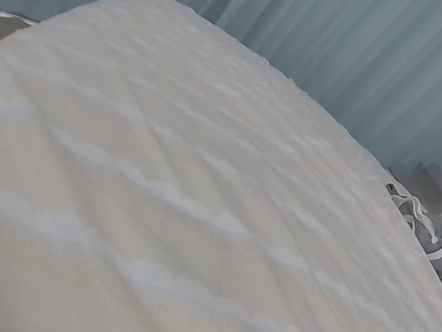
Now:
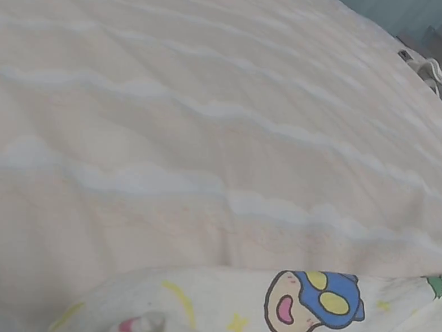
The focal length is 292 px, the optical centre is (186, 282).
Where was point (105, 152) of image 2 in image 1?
[126, 240]
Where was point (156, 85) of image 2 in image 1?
[178, 189]
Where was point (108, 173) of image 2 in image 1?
[124, 260]
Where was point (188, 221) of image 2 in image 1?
[182, 320]
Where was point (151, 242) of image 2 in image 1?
[148, 331]
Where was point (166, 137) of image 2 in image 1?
[178, 239]
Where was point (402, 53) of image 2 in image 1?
[390, 186]
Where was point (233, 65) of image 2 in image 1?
[244, 184]
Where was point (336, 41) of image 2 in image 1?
[335, 173]
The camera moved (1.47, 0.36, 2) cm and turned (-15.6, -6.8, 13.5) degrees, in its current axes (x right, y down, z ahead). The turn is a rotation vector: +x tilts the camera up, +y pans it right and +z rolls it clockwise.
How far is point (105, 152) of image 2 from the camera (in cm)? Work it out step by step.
Same point in image 1: (126, 240)
Lens distortion: too large to triangulate
Estimated depth ~ 13.3 cm
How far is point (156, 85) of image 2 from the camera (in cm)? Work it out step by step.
Same point in image 1: (178, 189)
Lens distortion: too large to triangulate
Estimated depth ~ 16.5 cm
